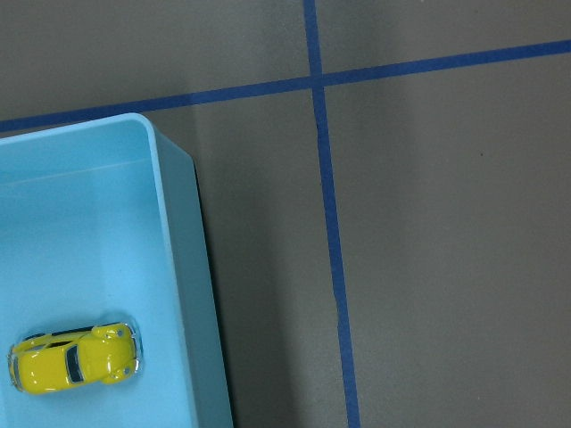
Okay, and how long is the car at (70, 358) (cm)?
10.5

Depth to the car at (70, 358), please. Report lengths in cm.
33.0

